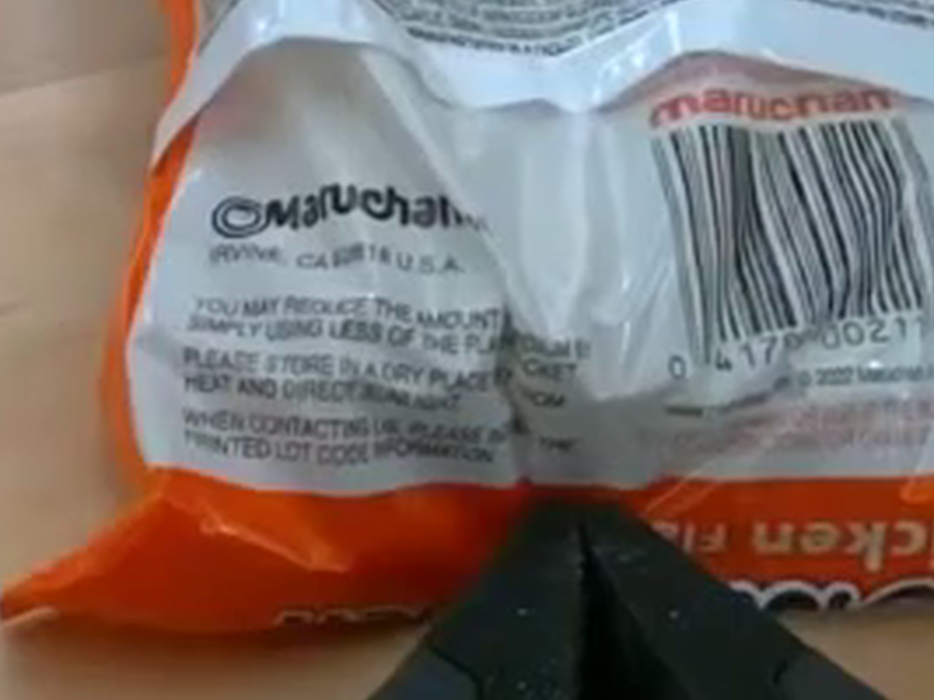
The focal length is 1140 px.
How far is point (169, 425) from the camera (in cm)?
10.4
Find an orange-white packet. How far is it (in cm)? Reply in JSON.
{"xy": [697, 211], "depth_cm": 10.7}
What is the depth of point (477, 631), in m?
0.076
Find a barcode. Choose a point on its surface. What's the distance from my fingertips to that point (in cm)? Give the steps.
Where the fingertips would meet: at (566, 547), depth ≈ 11.0 cm
Barcode: at (806, 211), depth ≈ 11.1 cm
Forward = object depth - fingertip depth = 11.1 - 11.0 = 0.1 cm
Right of the fingertips ≈ 2.4 cm
Down from the fingertips ≈ -3.3 cm
Distance = √(forward² + right² + down²) = √(0.1² + 2.4² + (-3.3)²) = 4.1 cm
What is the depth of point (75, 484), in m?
0.121
